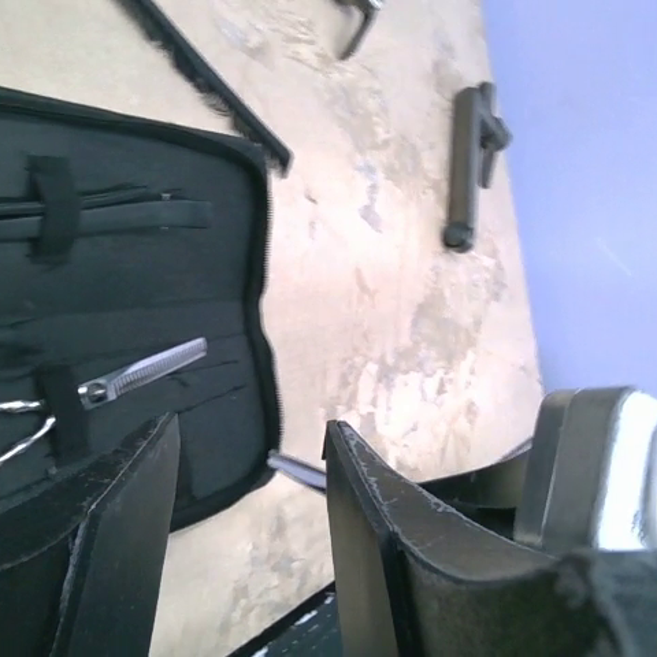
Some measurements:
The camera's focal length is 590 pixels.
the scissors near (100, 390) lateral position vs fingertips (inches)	2.8 to the left
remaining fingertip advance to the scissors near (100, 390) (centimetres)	7.2
